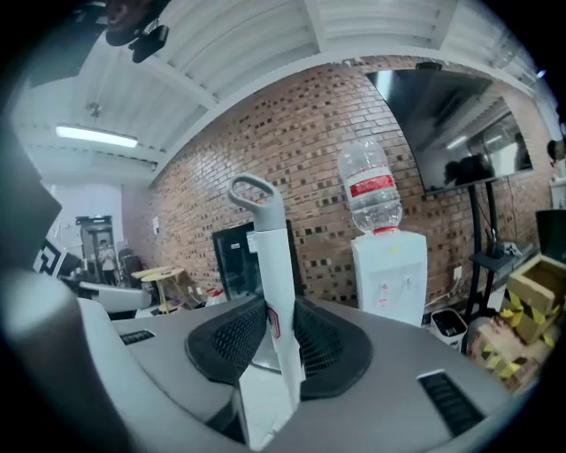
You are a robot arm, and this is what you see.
Q1. Out of the surface at (253,225) and the white handle at (270,257), which one is the farther away?
A1. The surface at (253,225)

Q2. Estimate the camera's range to the surface at (377,143).
A2. 519 mm

Q3. Distance of the surface at (281,157) from the lens?
A3. 1066 mm

Q4. Tell me how far into the scene the surface at (360,179) sits, measured from the camera.
A4. 543 mm

Q5. Compute the depth of the surface at (239,141) in camera coordinates.
A5. 1228 mm

Q6. How much distance separates the camera from the surface at (372,173)?
A6. 505 mm

Q7. What distance is there between the white handle at (270,257) and the surface at (253,225)?
A7. 601 mm

